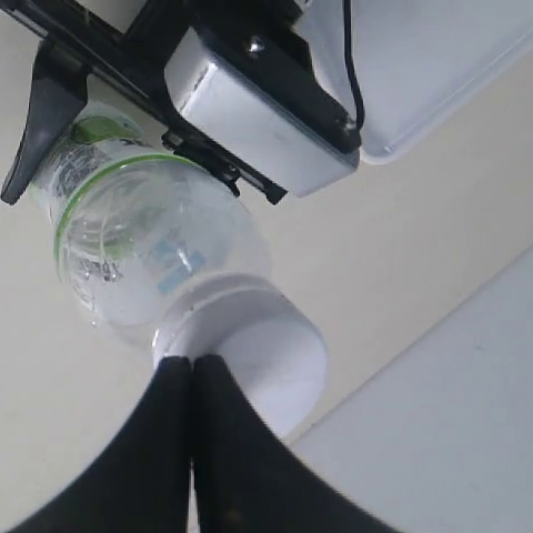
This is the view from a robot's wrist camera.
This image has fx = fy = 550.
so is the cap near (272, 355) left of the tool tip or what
no
